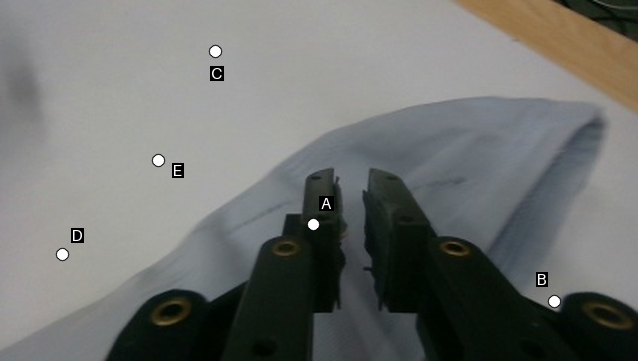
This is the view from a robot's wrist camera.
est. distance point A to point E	170 millimetres
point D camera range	181 millimetres
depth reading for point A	78 millimetres
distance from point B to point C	276 millimetres
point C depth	267 millimetres
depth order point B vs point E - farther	point E
